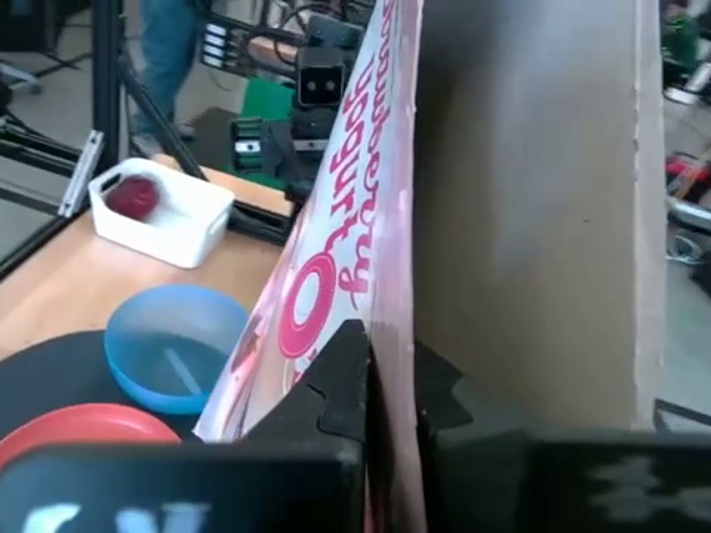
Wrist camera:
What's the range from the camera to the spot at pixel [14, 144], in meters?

About 0.822 m from the camera.

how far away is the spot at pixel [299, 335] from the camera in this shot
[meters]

The depth is 0.134 m.

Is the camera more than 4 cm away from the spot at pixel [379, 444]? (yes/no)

yes

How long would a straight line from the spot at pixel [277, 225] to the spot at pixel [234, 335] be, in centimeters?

Close to 33.7 cm.

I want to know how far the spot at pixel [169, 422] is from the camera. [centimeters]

About 49.8 cm.

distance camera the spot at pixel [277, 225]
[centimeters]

Approximately 88.4 cm.

